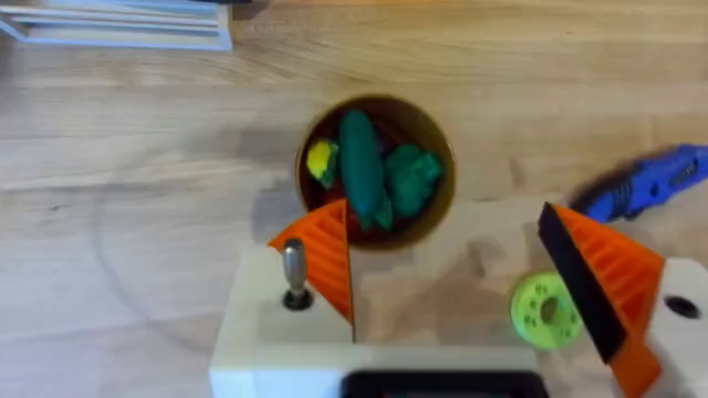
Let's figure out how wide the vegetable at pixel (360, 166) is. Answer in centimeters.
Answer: 3.6cm, roughly.
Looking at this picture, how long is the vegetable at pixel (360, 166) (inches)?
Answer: Probably 4.0in.
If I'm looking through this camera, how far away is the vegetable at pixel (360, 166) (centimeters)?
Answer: About 32.6cm from the camera.
